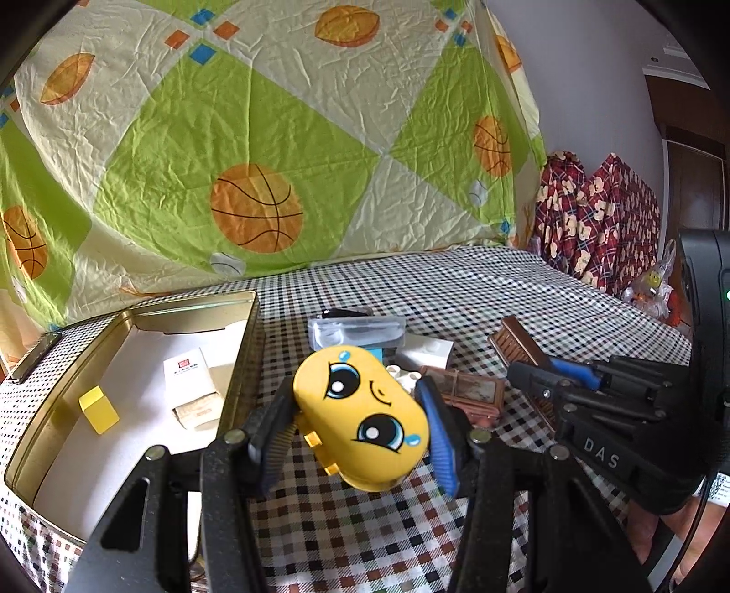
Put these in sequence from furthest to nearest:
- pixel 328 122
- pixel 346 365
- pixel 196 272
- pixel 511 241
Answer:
pixel 511 241, pixel 196 272, pixel 328 122, pixel 346 365

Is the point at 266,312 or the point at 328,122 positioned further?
the point at 328,122

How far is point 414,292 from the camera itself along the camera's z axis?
401mm

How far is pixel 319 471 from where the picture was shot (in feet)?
0.50

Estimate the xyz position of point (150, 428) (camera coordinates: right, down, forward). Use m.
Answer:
(-0.167, 0.094, 0.165)

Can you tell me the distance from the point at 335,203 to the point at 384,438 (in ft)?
1.45

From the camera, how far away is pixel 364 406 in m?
0.10

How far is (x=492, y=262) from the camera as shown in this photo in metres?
0.51

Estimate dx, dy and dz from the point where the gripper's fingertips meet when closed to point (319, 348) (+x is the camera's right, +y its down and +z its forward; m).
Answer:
(-0.029, -0.007, 0.083)

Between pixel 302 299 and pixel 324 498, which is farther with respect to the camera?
pixel 302 299

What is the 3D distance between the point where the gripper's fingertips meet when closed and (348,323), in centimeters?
9.3

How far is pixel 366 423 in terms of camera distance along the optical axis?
0.308 ft

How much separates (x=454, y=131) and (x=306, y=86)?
0.32 meters

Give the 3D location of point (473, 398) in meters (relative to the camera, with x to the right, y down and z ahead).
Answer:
(0.084, 0.063, 0.182)

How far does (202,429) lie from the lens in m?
0.17

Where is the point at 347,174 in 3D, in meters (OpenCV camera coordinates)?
(-0.017, -0.241, 0.446)

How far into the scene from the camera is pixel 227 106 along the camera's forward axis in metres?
0.32

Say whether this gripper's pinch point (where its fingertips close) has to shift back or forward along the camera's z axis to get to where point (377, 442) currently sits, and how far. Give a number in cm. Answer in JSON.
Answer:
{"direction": "back", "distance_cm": 4.2}

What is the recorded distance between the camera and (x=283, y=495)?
13.4cm

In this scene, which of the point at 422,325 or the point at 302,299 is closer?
the point at 422,325

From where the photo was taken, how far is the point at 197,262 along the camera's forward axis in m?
0.42

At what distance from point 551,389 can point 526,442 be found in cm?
6.2

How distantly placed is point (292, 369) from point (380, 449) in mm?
179

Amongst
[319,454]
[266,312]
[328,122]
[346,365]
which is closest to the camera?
[319,454]

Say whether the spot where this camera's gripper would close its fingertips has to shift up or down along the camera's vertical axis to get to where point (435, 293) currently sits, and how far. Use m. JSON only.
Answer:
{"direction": "up", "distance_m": 0.062}

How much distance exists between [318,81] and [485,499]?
54.2cm

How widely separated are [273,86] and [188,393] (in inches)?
18.05
